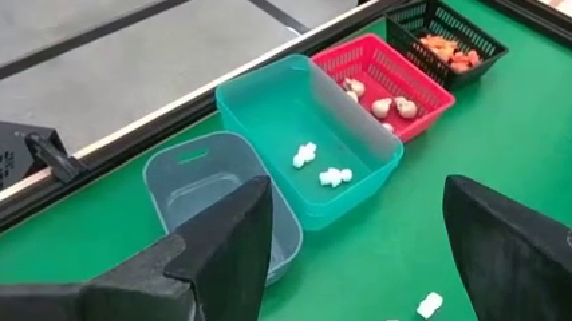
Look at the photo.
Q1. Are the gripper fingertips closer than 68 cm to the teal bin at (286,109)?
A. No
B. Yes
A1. B.

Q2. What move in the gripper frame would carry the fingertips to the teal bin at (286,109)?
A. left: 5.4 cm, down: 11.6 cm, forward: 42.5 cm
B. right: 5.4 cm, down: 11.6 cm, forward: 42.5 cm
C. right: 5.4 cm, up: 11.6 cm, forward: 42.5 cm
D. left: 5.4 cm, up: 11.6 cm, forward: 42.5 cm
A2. A.

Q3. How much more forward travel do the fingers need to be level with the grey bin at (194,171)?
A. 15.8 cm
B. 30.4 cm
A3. B.

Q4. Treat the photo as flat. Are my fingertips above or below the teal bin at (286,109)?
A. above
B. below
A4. B.

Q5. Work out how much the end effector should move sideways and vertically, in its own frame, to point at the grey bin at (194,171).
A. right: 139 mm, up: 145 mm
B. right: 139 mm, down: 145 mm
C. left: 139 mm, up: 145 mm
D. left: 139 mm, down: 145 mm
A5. D.

